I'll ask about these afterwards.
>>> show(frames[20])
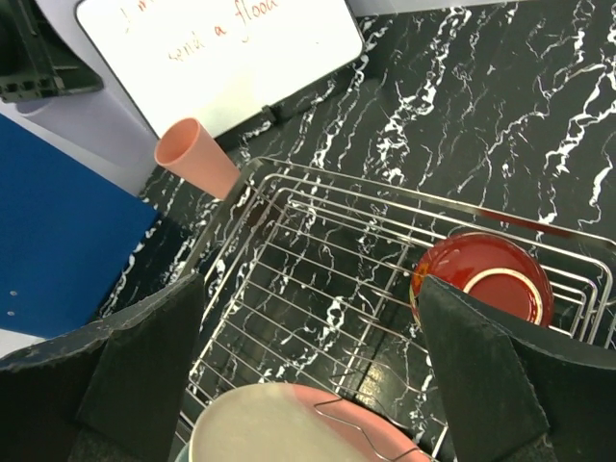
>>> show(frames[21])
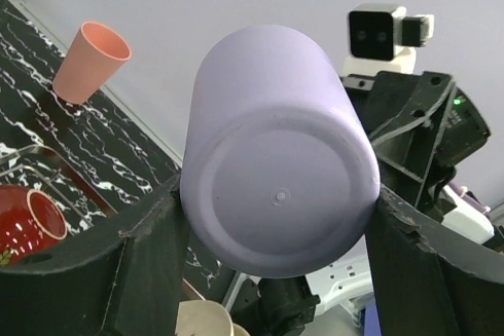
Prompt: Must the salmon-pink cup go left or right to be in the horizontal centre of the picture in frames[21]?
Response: right

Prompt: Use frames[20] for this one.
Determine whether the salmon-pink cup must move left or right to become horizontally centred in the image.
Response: right

